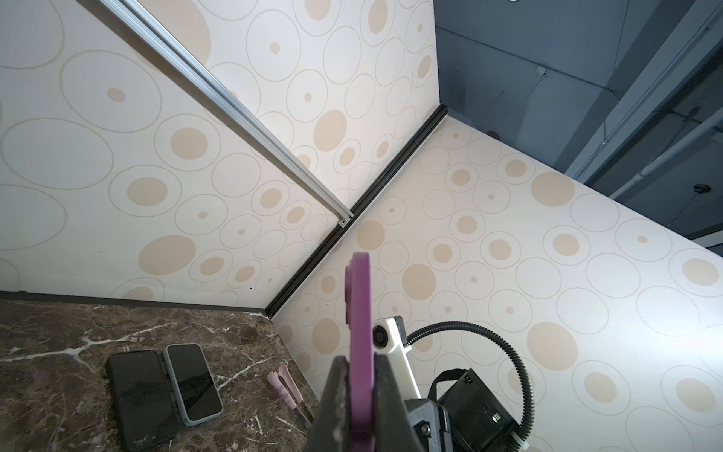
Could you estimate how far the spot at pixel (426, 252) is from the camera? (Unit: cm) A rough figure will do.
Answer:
80 centimetres
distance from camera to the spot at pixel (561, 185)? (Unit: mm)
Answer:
712 millimetres
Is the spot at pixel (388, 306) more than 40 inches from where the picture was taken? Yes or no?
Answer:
no
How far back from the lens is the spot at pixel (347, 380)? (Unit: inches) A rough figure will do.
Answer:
3 inches
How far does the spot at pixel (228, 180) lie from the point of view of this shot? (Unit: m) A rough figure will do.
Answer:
0.54 metres
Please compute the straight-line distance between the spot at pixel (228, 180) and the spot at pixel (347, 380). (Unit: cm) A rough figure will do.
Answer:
56 centimetres
